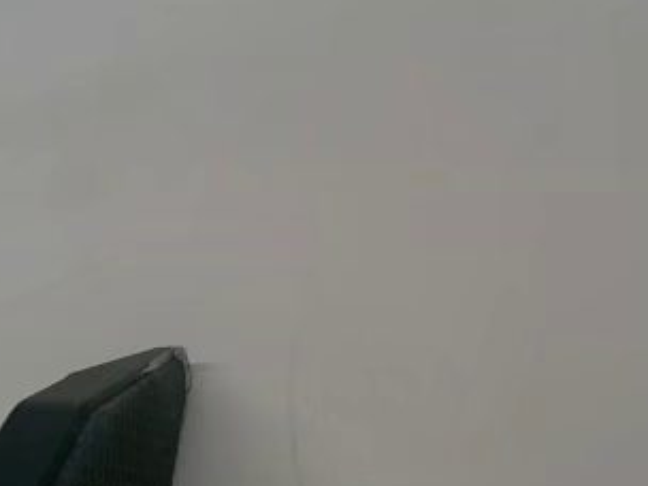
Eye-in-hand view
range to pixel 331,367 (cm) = 10.4
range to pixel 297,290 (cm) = 11.1
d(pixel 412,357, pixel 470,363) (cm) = 0.7
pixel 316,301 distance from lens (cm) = 11.0
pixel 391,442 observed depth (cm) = 9.8
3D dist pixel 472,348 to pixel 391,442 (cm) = 1.6
